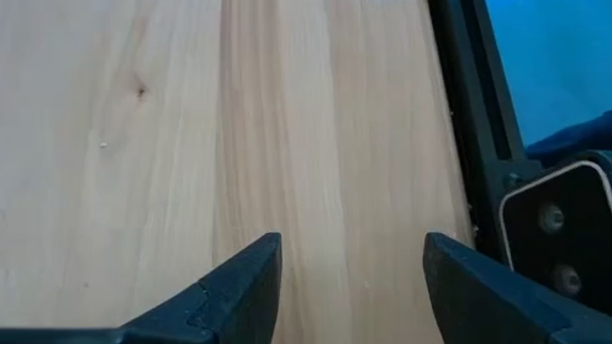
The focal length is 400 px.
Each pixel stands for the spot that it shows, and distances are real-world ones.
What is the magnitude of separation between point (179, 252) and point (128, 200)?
27mm

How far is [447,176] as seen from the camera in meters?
0.160

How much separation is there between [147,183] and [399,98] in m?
0.107

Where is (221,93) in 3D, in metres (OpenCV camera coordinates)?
(-0.034, -0.032, 0.163)

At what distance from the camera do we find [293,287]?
13.7 centimetres

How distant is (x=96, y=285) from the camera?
0.431 ft

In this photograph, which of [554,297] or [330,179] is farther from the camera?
[330,179]

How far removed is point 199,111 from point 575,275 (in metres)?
0.138

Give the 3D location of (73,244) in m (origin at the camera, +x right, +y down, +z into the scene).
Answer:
(-0.079, 0.025, 0.135)

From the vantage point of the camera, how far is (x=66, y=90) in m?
0.156

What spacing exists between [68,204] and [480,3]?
7.77 inches

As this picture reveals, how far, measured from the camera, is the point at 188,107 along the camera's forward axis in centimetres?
15.9

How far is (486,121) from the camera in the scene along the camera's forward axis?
165 millimetres

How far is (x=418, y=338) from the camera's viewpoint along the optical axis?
135mm

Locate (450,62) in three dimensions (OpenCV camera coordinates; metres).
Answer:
(0.066, -0.050, 0.180)

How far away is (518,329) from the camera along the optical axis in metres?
0.063

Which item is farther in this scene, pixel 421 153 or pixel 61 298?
pixel 421 153

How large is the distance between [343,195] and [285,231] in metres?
0.026

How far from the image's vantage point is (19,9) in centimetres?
16.8

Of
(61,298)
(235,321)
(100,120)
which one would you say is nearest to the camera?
(235,321)

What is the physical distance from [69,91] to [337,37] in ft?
0.368

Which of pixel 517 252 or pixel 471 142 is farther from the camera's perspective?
pixel 471 142

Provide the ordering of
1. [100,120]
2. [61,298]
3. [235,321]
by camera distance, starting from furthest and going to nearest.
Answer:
1. [100,120]
2. [61,298]
3. [235,321]
